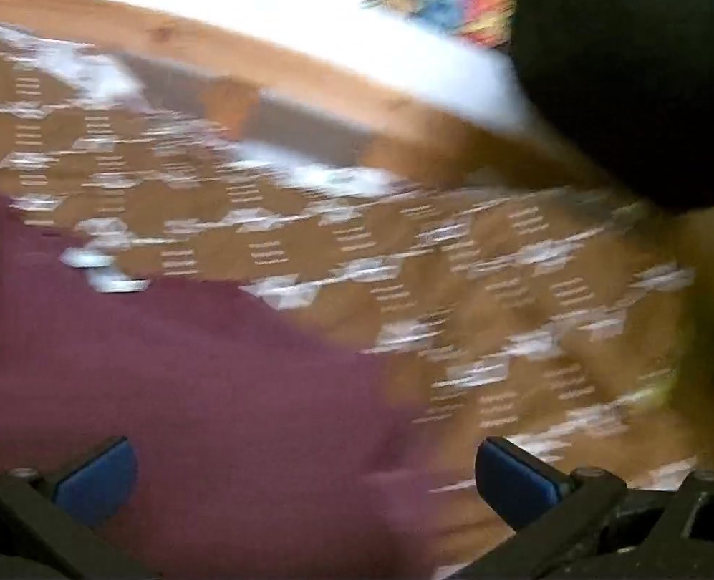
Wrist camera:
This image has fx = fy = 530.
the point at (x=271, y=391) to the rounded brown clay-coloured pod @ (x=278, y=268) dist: not in the image
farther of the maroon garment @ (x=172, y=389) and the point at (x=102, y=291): the point at (x=102, y=291)
